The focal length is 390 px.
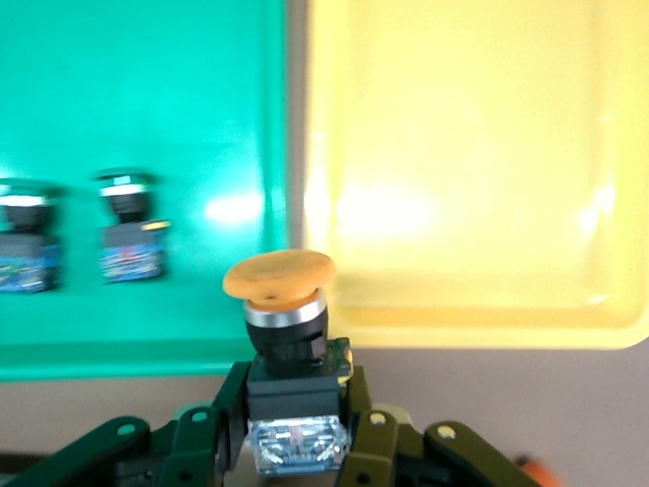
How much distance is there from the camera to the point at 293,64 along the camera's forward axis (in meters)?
0.296

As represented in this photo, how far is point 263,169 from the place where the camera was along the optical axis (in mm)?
294

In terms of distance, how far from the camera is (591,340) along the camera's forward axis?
11.43 inches

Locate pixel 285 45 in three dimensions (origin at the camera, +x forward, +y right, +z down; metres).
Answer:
(0.295, -0.031, -0.151)

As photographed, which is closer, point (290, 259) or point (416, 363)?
point (290, 259)

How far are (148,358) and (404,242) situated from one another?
0.677ft

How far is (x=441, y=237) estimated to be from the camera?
306 mm

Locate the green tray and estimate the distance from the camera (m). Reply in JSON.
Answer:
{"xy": [152, 91], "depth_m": 0.293}

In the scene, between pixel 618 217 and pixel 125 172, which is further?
pixel 618 217

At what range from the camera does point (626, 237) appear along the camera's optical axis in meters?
0.303

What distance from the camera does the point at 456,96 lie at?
1.000 ft

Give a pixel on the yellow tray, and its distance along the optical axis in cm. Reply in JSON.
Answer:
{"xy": [476, 203], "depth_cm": 30.7}

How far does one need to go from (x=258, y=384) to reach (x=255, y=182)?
191mm

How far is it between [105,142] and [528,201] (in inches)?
12.95

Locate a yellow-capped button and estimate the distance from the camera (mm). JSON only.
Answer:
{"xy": [282, 304], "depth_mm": 131}

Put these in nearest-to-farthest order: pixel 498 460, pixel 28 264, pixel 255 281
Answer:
1. pixel 498 460
2. pixel 255 281
3. pixel 28 264

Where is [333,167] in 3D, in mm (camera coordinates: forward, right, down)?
(293, 4, -58)

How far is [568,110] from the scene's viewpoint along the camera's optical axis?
1.015 feet

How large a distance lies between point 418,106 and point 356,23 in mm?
79

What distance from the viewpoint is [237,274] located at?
13.8 centimetres
